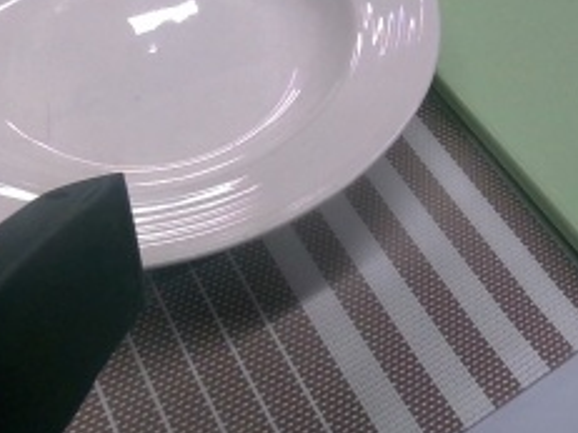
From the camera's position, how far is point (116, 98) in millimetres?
215

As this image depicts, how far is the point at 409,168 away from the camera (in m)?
0.202

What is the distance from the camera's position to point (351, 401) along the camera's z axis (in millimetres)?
159

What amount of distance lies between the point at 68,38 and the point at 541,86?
0.630 ft

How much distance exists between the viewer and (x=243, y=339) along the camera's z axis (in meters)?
0.172

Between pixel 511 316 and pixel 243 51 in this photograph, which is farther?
pixel 243 51

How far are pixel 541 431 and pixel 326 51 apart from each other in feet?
0.504

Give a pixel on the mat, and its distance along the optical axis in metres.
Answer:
[346, 356], 0.167 metres

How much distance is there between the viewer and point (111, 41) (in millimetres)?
230

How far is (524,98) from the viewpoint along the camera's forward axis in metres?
0.216

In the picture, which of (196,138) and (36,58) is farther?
(36,58)

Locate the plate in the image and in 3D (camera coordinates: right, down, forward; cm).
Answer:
[133,81], at (-5.7, -5.1, 21.9)

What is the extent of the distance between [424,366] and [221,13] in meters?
0.165

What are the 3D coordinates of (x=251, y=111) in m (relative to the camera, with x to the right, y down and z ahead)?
(-0.013, -0.039, 0.210)

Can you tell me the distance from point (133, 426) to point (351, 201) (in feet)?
0.327

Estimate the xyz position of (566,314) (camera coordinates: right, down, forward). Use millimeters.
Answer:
(93, 33, 170)

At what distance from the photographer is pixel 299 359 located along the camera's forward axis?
167mm

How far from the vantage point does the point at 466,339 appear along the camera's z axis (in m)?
0.167

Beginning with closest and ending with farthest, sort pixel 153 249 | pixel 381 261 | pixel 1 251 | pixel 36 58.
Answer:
pixel 1 251 < pixel 153 249 < pixel 381 261 < pixel 36 58
